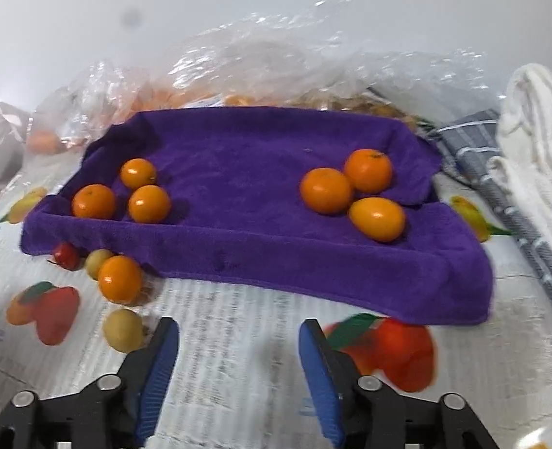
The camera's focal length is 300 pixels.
Let me know the depth of pixel 139,385.
1. 132 mm
2. 506 mm
3. 68 mm
4. 259 mm
Answer:
3.
What's the range from the camera to the purple towel at 256,239?
1. 112 mm
2. 279 mm
3. 177 mm
Answer:
3.
Tell me the distance between the camera and pixel 238,32.
1. 656 mm
2. 2326 mm
3. 349 mm
4. 1235 mm
Answer:
3.
Say the depth of pixel 396,51.
1. 318 mm
2. 628 mm
3. 161 mm
4. 82 mm
Answer:
1.
Where along the depth axis is pixel 401,56, counting from the camera?
1. 135 mm
2. 65 mm
3. 282 mm
4. 31 mm
Answer:
3.
I want to know how far the purple towel at 256,239 is from pixel 139,385.
1. 117 mm
2. 56 mm
Answer:
1.
In terms of depth, which comes first from the camera: pixel 242,162 or pixel 60,83?
1. pixel 242,162
2. pixel 60,83
Answer:
1.
What depth would a depth sensor at the camera report for pixel 312,347?
1. 140 mm
2. 97 mm
Answer:
2.
